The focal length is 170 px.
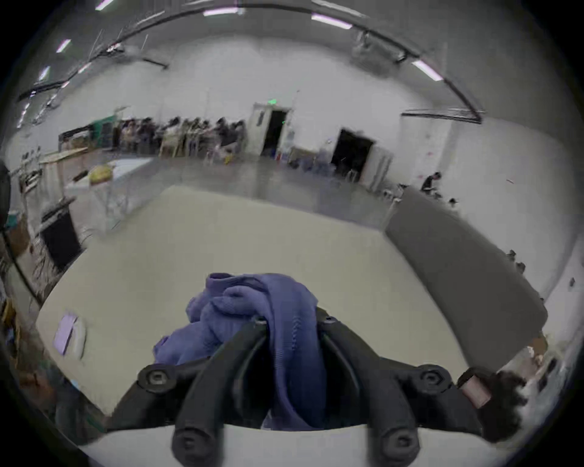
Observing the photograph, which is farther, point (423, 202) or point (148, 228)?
point (423, 202)

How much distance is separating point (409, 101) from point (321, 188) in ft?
20.450

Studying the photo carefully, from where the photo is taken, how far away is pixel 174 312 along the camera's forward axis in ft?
1.476

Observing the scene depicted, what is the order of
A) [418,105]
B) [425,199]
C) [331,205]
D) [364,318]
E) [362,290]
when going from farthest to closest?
1. [418,105]
2. [331,205]
3. [425,199]
4. [362,290]
5. [364,318]

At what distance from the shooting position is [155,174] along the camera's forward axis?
2601 millimetres

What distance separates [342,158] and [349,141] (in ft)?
2.561

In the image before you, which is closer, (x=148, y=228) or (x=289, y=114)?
(x=148, y=228)

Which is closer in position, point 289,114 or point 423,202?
point 423,202

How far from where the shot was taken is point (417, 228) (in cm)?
109.1

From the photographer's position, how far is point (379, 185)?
19.897 ft

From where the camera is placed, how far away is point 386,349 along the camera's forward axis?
0.516 m

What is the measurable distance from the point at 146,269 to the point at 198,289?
25.7 cm

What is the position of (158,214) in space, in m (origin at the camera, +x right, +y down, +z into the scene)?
(-0.822, -0.120, 0.852)

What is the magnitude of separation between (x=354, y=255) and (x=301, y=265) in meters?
0.400

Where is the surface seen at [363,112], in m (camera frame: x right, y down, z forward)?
(2.835, -4.853, 5.458)

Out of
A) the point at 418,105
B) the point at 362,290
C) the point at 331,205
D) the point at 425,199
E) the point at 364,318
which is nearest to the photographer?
the point at 364,318

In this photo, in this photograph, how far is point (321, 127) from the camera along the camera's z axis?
5.857m

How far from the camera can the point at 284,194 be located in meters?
3.289

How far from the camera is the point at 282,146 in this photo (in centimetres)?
613.0

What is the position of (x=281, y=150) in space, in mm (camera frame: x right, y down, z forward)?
(-401, -3235, 6212)

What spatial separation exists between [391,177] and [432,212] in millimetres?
7194

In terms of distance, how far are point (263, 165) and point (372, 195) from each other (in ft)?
13.331

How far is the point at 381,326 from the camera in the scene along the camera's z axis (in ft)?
2.001
